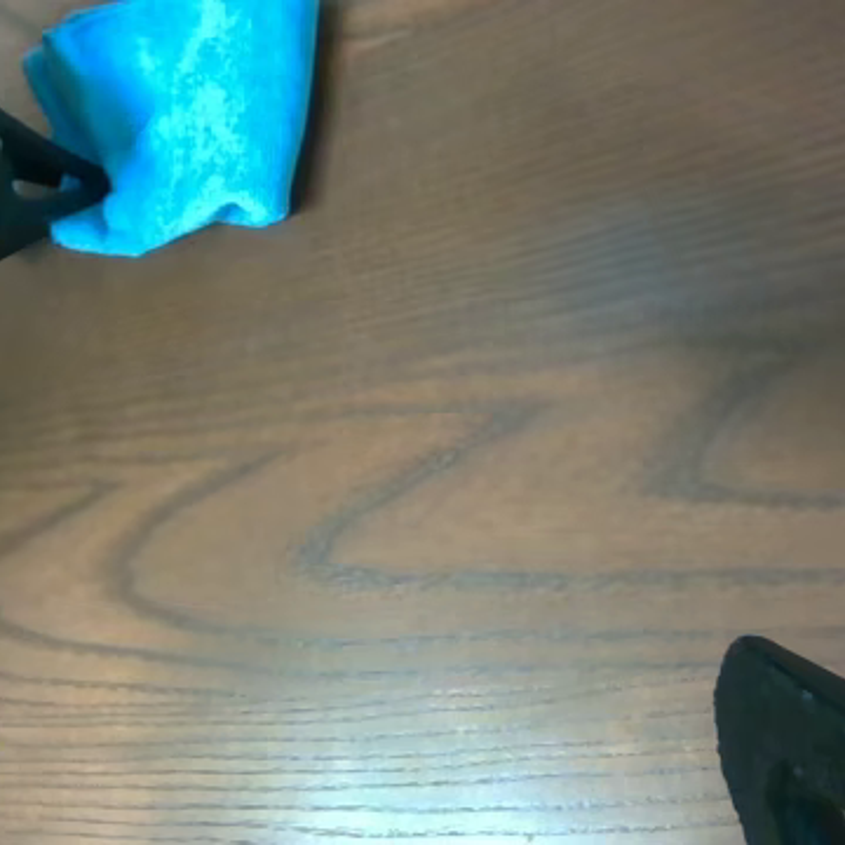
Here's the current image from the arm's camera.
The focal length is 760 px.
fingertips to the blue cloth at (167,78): 78 mm to the left, 69 mm up, 302 mm forward
